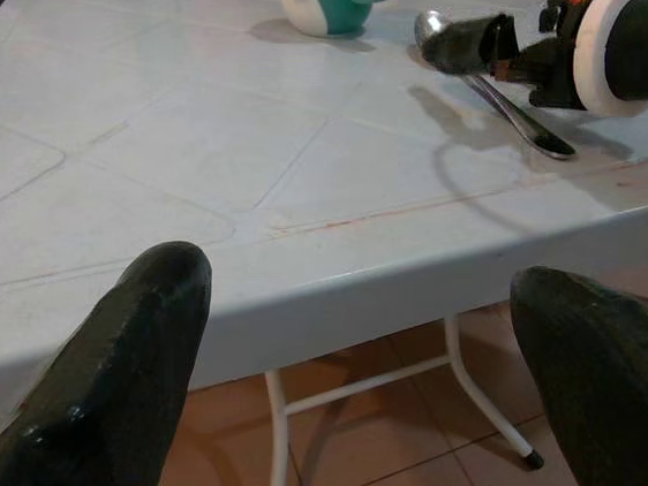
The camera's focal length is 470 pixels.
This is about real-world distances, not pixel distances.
### What's the spatial distance between the spot at pixel x=560, y=75 and the spot at pixel x=499, y=38? Tell me briefly.
Roughly 37 mm.

### Checking: how far is the spot at pixel x=473, y=32 from my camera right now? Tell me briefly.
Roughly 252 mm.

### checking depth order, the spot at pixel x=287, y=139 or the spot at pixel x=419, y=401 nearer the camera? Tell me briefly.
It looks like the spot at pixel x=287, y=139 is nearer.

### depth from camera for the spot at pixel x=427, y=175
Tell me briefly.
It's 221 mm away.

